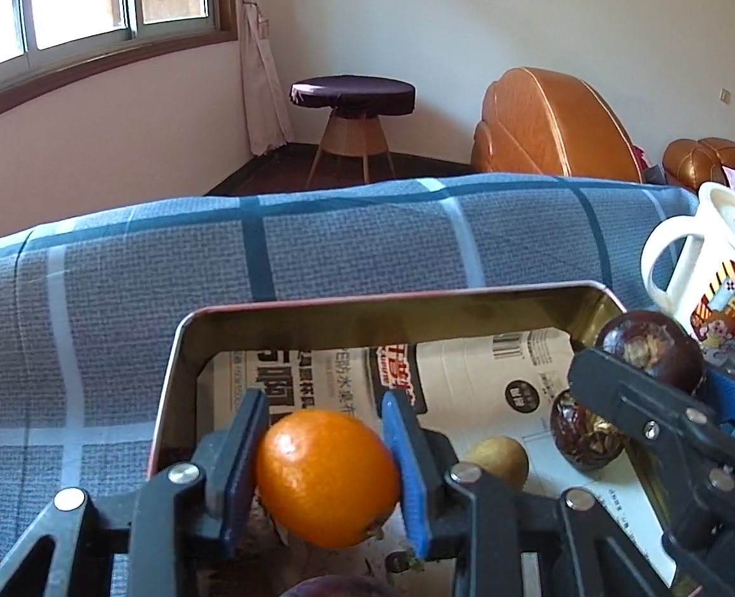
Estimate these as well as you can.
**Depth reading at the surface at (540, 391)? Answer in a sentence.**
The distance from the camera to the surface at (540, 391) is 0.177 metres.

**Give me the depth of the surface at (108, 133). Answer in a sentence.**
Looking through the camera, the surface at (108, 133) is about 1.070 metres away.

**please estimate depth for the surface at (224, 443)
Answer in a sentence.**
The distance from the camera to the surface at (224, 443) comes out to 0.085 metres.

**The surface at (432, 325) is how far from the surface at (422, 465)? Answer in a sentence.**
The real-world distance between the surface at (422, 465) and the surface at (432, 325) is approximately 0.096 metres.

**Say the depth of the surface at (300, 56). Answer in a sentence.**
Looking through the camera, the surface at (300, 56) is about 1.968 metres away.

**Checking: how far is the surface at (202, 537) from my camera right now? Answer in a sentence.**
From the lens, the surface at (202, 537) is about 0.060 metres away.

**0.11 metres — is the surface at (432, 325) closer than that to the camera?**
no

